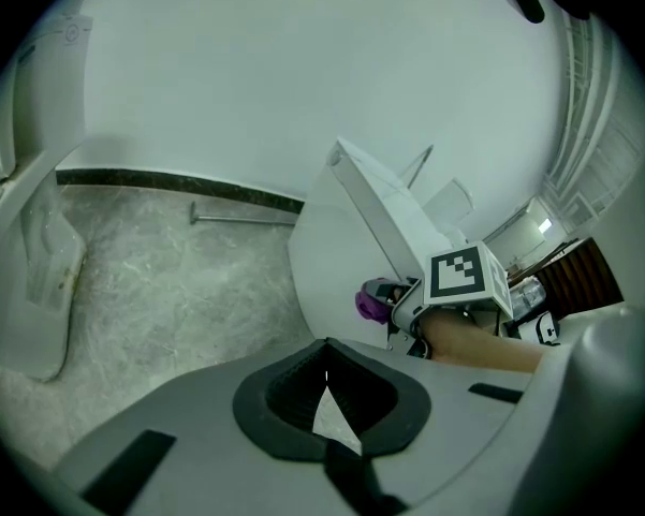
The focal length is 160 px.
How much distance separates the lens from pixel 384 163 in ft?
2.768

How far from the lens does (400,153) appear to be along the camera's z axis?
80.4 cm

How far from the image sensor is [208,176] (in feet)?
2.084

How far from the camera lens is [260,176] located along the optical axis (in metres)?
0.735

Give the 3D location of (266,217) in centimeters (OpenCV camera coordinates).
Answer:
(-30.3, -22.3, 84.5)

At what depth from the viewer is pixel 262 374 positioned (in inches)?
2.42

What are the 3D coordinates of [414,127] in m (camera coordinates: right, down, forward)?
(0.494, -0.703, 0.667)

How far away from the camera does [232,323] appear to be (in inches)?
18.71

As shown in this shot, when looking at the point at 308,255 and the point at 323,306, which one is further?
the point at 308,255

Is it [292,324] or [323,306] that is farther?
[292,324]

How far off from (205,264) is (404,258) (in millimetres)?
639

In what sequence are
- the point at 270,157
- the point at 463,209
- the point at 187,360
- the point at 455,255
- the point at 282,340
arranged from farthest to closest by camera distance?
the point at 463,209 → the point at 270,157 → the point at 282,340 → the point at 187,360 → the point at 455,255

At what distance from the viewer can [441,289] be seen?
5.32 inches

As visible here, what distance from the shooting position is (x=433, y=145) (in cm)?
77.1

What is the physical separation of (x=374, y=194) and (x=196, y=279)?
0.613 m

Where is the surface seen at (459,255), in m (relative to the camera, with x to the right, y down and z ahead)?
(0.141, -0.003, 0.139)

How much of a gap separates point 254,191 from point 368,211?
0.675m

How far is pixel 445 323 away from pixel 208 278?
654 mm

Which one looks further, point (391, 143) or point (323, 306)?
point (391, 143)

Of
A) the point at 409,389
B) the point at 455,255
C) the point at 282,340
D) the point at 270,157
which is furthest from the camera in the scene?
the point at 270,157

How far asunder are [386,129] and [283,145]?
518mm

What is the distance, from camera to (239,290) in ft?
1.823

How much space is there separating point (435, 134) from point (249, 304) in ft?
4.241
